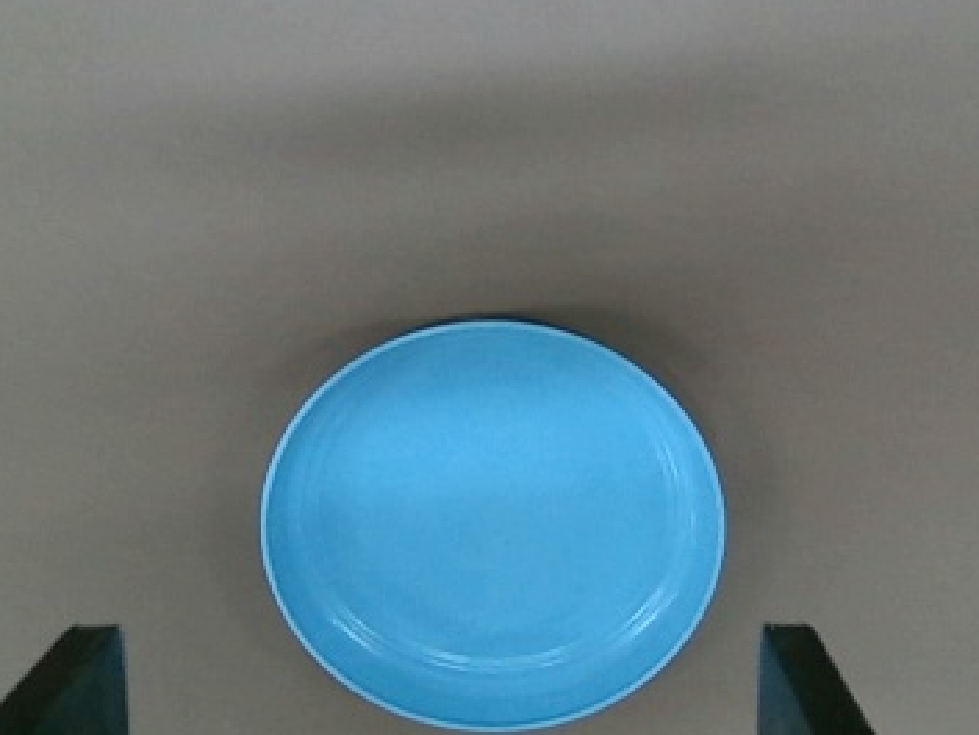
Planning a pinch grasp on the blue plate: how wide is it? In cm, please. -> 19.7cm
